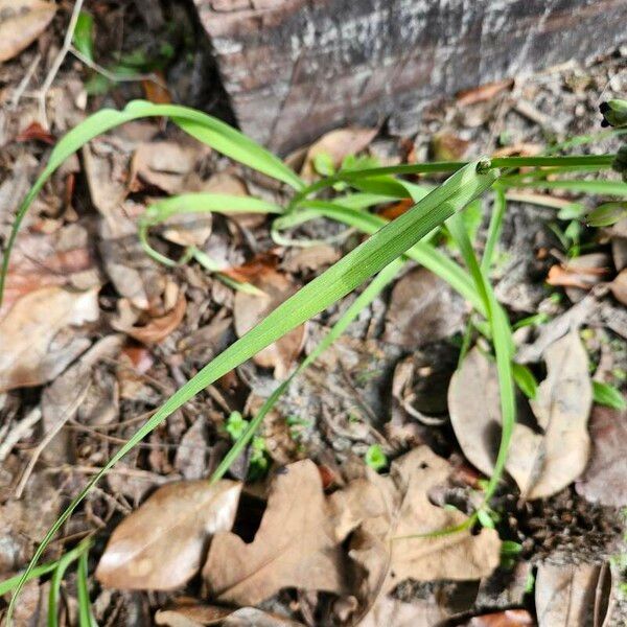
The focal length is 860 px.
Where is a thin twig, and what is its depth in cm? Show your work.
Pixel: (49, 438)
Endpoints: (16, 497), (87, 385)
Apparent size = sqrt((87 - 16)**2 + (497 - 385)**2) = 133 px
Physical size ~ 6.2 cm
Distance = focal length * physical size / apparent size = 860 * 6.2 / 133 = 40.1 cm
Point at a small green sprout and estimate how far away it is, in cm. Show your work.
Pixel: (258, 459)
Endpoints: (256, 479), (259, 436)
Apparent size = sqrt((259 - 256)**2 + (479 - 436)**2) = 43 px
Physical size ~ 2.0 cm
Distance = focal length * physical size / apparent size = 860 * 2.0 / 43 = 40.0 cm
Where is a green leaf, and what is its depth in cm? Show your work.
Pixel: (498, 344)
Endpoints: (457, 214), (492, 494)
Apparent size = sqrt((492 - 457)**2 + (494 - 214)**2) = 282 px
Physical size ~ 11.7 cm
Distance = focal length * physical size / apparent size = 860 * 11.7 / 282 = 35.7 cm
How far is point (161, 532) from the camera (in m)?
0.375
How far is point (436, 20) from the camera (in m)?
0.394
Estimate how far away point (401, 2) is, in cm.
38.3
